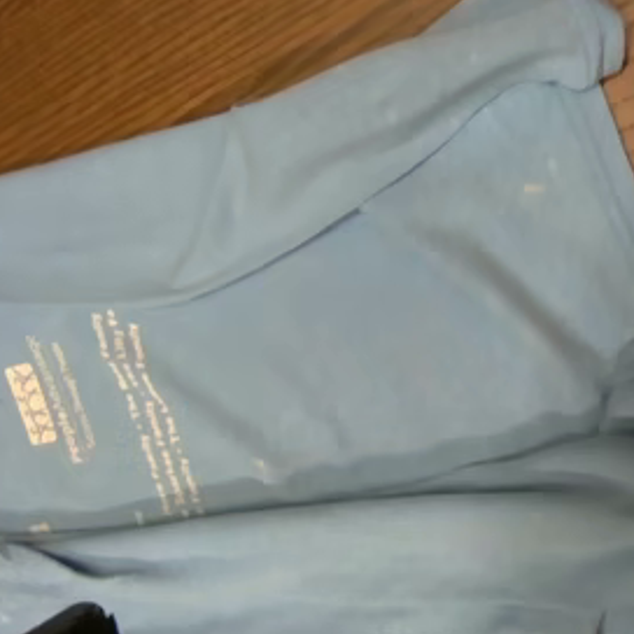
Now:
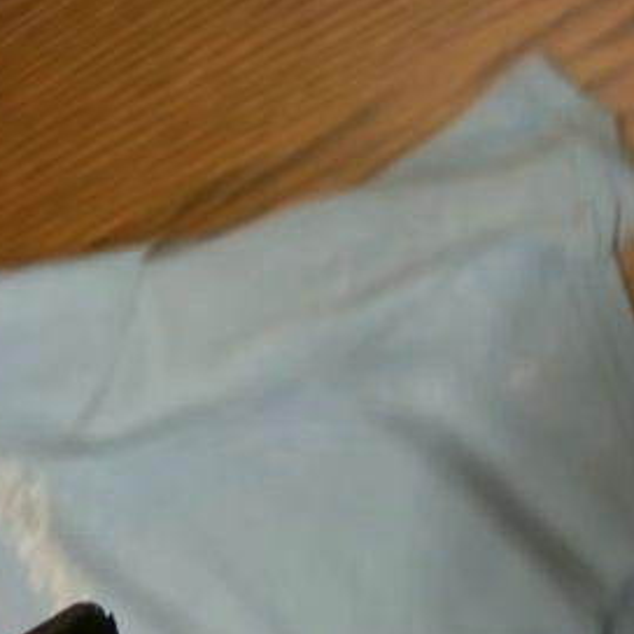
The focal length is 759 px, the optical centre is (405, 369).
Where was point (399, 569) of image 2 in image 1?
[437, 364]
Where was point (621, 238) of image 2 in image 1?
[605, 66]
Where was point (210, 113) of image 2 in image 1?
[280, 1]
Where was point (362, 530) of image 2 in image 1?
[406, 333]
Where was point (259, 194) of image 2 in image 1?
[320, 63]
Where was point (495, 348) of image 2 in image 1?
[510, 171]
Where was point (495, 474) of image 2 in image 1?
[512, 275]
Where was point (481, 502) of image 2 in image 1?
[502, 299]
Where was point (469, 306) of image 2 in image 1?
[489, 138]
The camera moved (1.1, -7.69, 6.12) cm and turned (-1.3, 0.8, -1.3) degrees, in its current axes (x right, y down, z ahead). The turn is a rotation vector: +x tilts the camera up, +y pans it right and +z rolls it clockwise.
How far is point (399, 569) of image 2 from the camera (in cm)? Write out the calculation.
Same point in image 1: (437, 364)
Lens distortion: small
Corrected for the turn = (437, 364) rotated by (1.3, -0.8, 1.3) degrees = (427, 347)
Parallax in y = 347 − 569 = -222 px
Pixels from centre = 347 − 369 = -22 px
Depth = (focal length × move down − pixels from centre × move ahead) / parallax = (759 × (-7.69) − (-22) × 6.12) / (-222) = (-5836.71 − (-134.64)) / (-222) = -5702.07 / (-222) = 25.7 cm
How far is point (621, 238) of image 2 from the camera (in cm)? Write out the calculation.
Same point in image 1: (605, 66)
Lens distortion: small
Corrected for the turn = (605, 66) rotated by (1.3, -0.8, 1.3) degrees = (603, 52)
Parallax in y = 52 − 238 = -186 px
Pixels from centre = 52 − 369 = -317 px
Depth = (focal length × move down − pixels from centre × move ahead) / parallax = (759 × (-7.69) − (-317) × 6.12) / (-186) = (-5836.71 − (-1940.04)) / (-186) = -3896.67 / (-186) = 20.9 cm
